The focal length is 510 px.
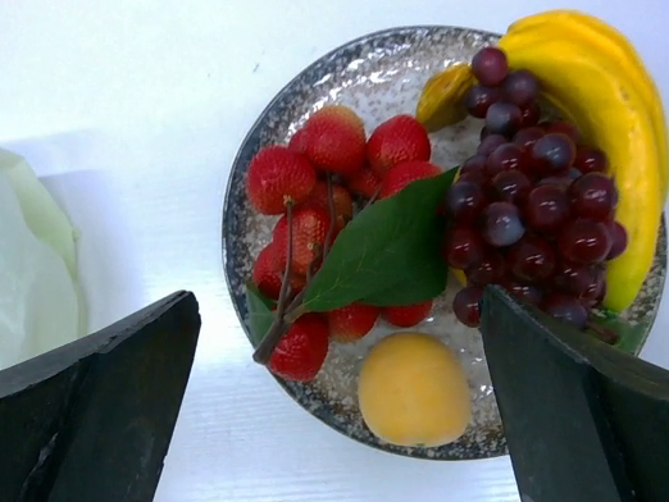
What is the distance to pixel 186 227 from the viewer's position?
356 millimetres

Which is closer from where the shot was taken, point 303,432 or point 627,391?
point 627,391

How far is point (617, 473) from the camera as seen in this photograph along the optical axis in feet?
0.233

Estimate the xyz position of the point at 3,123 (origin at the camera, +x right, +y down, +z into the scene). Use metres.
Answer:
(-0.255, -0.098, 0.393)

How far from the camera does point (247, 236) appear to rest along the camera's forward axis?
333 millimetres

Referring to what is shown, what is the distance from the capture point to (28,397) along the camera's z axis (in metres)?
0.077

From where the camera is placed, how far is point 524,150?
0.241 metres

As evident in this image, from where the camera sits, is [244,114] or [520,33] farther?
[244,114]

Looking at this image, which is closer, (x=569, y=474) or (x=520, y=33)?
(x=569, y=474)

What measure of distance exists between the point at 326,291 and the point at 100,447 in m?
0.129

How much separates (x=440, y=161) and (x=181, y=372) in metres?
0.242

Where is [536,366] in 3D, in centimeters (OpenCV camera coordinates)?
(4.1, 2.4, 10.3)

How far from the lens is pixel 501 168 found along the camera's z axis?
0.239m

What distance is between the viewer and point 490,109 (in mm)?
275

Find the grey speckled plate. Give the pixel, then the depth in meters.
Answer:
[328,64], 0.340 meters

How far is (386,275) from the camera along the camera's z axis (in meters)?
0.222

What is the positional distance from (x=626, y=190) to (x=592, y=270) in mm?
58

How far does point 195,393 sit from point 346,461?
107 mm
